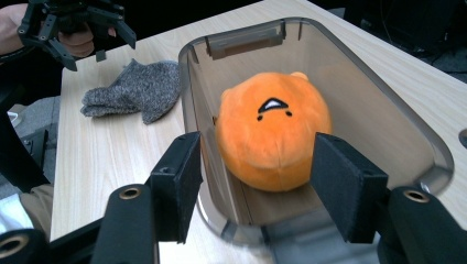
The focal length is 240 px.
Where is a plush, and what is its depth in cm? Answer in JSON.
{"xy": [273, 116], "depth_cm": 21.2}
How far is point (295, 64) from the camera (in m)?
0.312
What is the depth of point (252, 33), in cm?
28.6
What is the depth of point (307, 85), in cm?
25.5
